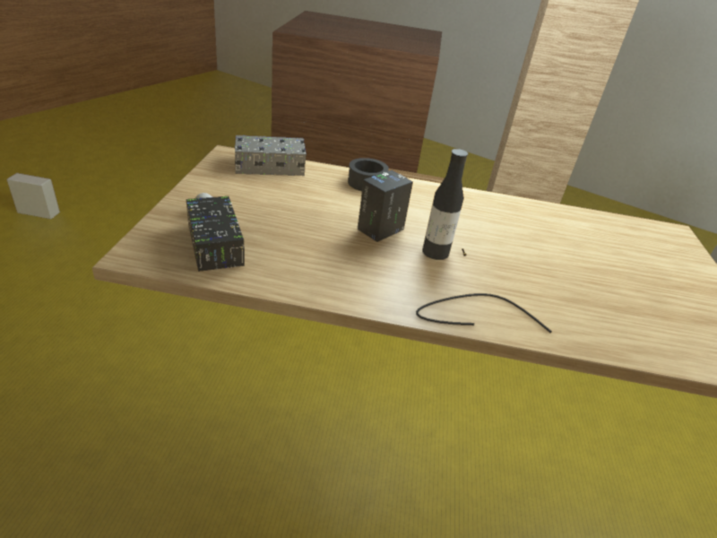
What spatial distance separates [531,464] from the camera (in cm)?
179.9

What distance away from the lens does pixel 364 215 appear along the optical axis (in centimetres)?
110.9

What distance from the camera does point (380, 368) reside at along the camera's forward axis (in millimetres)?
2092

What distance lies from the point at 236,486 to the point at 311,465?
248 millimetres

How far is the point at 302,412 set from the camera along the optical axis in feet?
6.142

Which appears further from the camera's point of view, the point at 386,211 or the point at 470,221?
the point at 470,221

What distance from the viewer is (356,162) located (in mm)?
1321

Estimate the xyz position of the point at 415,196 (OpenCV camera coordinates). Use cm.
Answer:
(14.6, -18.5, 130.5)

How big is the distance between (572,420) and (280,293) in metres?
1.531

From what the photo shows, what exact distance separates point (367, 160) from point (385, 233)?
305 millimetres

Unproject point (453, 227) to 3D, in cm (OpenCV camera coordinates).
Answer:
(19.3, -8.5, 103.9)

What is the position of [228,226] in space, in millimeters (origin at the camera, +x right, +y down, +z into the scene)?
(-252, -82, 982)

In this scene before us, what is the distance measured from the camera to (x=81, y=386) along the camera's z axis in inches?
72.92

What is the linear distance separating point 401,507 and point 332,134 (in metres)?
1.640

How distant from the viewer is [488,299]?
3.245 feet

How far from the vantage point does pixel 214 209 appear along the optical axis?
102.7cm

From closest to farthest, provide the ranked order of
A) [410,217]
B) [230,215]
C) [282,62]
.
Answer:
[230,215], [410,217], [282,62]

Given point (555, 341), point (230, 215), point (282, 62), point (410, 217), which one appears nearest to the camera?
point (555, 341)

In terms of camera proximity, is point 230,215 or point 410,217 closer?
point 230,215

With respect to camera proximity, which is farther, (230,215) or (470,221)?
(470,221)

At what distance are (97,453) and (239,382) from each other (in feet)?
1.704

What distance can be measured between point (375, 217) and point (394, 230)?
0.239ft

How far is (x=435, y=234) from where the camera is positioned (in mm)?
1049
